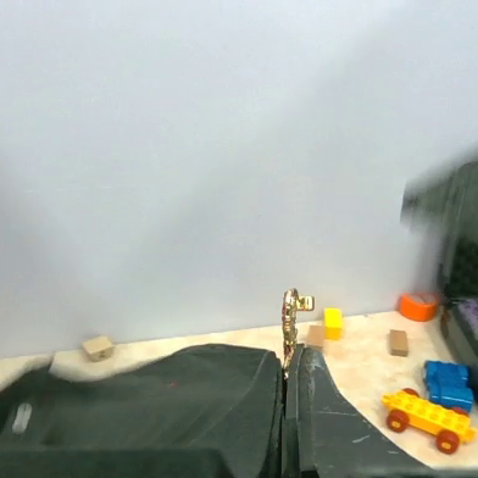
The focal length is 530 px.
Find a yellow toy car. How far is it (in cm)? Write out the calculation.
Location: (413, 411)
Edge pixels: (382, 400), (471, 442)
Size in the image = √((471 − 382)² + (442 − 400)²) = 98 px
Actual size ≈ 11.7 cm
Depth = focal length × actual size / size in the image = 530 × 11.7 / 98 = 63.3 cm
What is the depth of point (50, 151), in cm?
60.1
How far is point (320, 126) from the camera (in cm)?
69.4
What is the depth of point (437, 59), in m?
0.70
